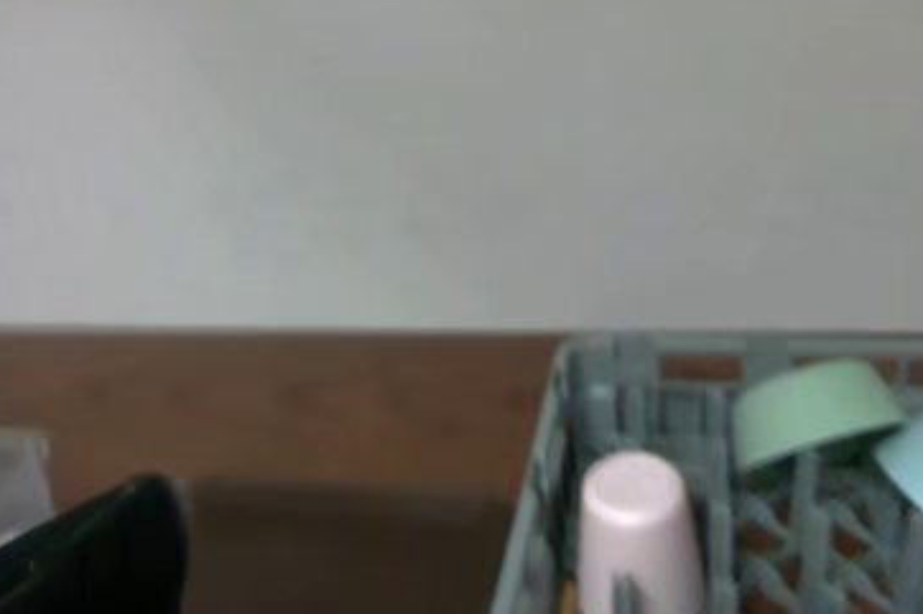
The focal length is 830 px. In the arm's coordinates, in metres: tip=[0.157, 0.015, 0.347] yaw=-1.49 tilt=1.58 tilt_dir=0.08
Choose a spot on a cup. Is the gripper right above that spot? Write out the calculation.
Cup: pixel (638, 533)
Going straight down, the gripper lands: below the image
Error right in the image ~ 0.008 m
Error up in the image ~ 0.261 m
Image right, in the arm's axes = (cos(yaw), sin(yaw)) = (cos(-1.49), sin(-1.49)) = (0.081, -0.997)
Image up, in the arm's axes = (-sin(yaw), cos(yaw)) = (0.997, 0.081)
Move = error right * image right + error up * image up = 0.008 * (0.081, -0.997) + 0.261 * (0.997, 0.081) = (0.261, 0.013) m
Goal = tip + move = (0.157, 0.015) + (0.261, 0.013) = (0.418, 0.028) m
Length of the move = sqrt(0.261**2 + 0.013**2) = 0.261 m
Lined up (within 0.02 m)? 0.261 >= 0.02, so no
